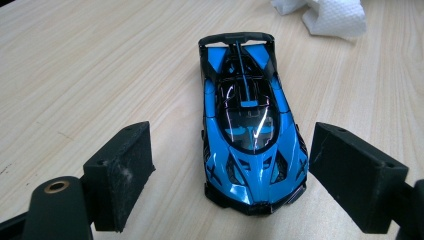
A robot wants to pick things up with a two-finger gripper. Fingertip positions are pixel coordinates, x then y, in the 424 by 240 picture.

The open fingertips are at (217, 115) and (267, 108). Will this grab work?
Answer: No

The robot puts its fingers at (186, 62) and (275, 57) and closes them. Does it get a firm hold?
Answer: No

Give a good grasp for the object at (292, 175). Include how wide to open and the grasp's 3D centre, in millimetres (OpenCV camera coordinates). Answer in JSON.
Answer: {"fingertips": [[190, 118], [295, 111]], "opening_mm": 86, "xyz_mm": [25, -4, 177]}

